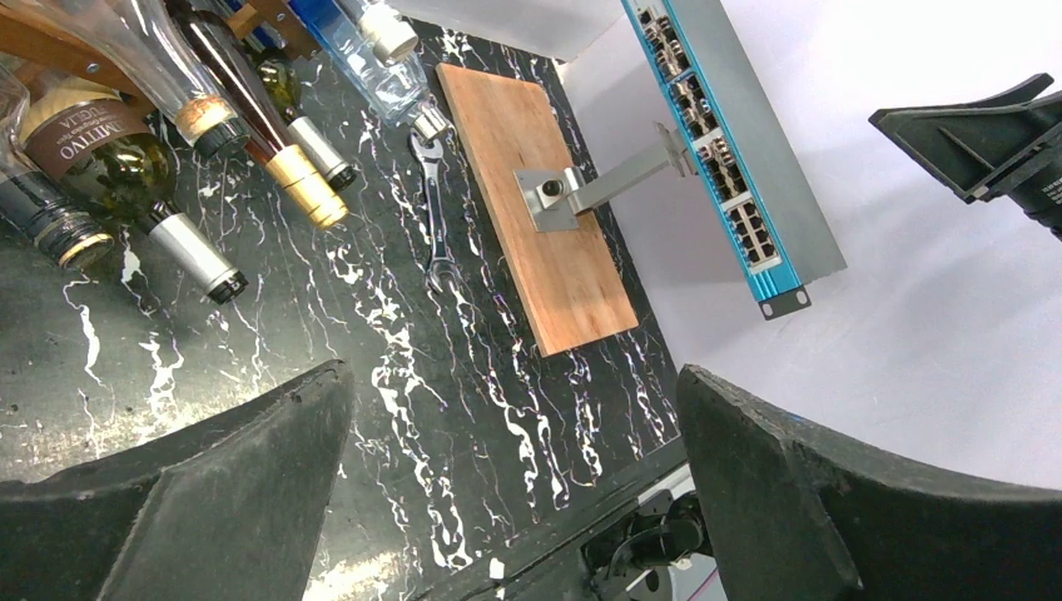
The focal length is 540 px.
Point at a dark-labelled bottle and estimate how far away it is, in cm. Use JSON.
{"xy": [41, 212], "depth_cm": 27.9}
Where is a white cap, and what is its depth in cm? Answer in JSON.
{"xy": [392, 38], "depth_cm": 37.6}
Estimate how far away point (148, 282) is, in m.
0.441
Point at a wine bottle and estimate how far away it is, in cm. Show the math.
Location: (94, 147)
Edge pixels: (106, 217), (171, 152)
Size in pixels = sqrt((171 - 106)^2 + (217 - 152)^2) = 92 px
Physical size ≈ 6.3 cm
Depth = focal length * physical size / size in pixels = 540 * 6.3 / 92 = 37.0 cm
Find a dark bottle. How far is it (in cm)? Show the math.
Location: (278, 75)
Edge pixels: (263, 50), (343, 188)
Size in pixels = sqrt((343 - 263)^2 + (188 - 50)^2) = 160 px
Physical size ≈ 13.3 cm
Depth = focal length * physical size / size in pixels = 540 * 13.3 / 160 = 44.9 cm
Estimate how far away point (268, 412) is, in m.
0.101
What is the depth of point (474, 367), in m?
0.631
